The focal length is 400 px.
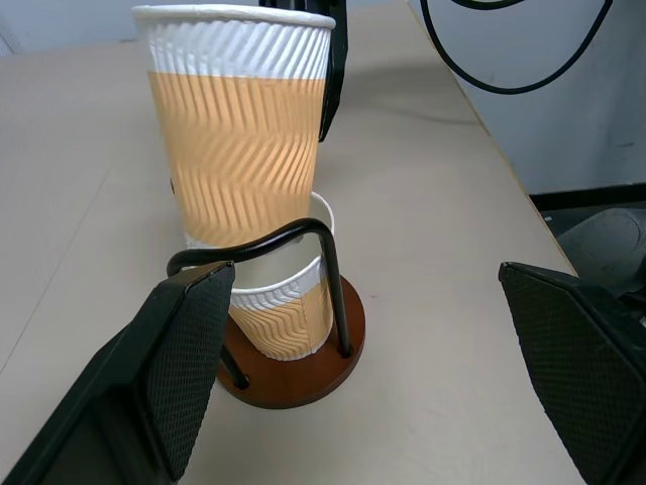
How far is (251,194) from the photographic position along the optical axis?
0.15 meters

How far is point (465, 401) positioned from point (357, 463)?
6.9 cm

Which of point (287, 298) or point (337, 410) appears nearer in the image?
point (287, 298)

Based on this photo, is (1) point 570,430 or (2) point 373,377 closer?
(1) point 570,430

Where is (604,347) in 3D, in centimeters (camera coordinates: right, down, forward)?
(4.6, 1.7, 6.4)

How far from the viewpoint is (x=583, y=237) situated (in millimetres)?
457

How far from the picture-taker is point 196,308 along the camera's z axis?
78mm

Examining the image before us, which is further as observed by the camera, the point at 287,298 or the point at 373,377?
the point at 373,377

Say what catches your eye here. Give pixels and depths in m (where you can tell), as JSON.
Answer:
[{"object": "seated cup", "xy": [286, 303], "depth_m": 0.171}, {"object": "wire cup holder", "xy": [288, 385]}]

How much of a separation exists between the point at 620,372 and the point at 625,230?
451 mm

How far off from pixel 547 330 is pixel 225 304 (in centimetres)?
7.2

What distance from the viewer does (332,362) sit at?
219 millimetres

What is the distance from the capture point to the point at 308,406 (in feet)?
0.77

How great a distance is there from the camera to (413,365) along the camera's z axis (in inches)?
9.51

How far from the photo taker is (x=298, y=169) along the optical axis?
153 mm

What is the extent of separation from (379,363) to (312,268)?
11.0cm

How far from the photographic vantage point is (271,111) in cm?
13.4

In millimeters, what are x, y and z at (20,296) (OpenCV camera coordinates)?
(-234, 41, 305)
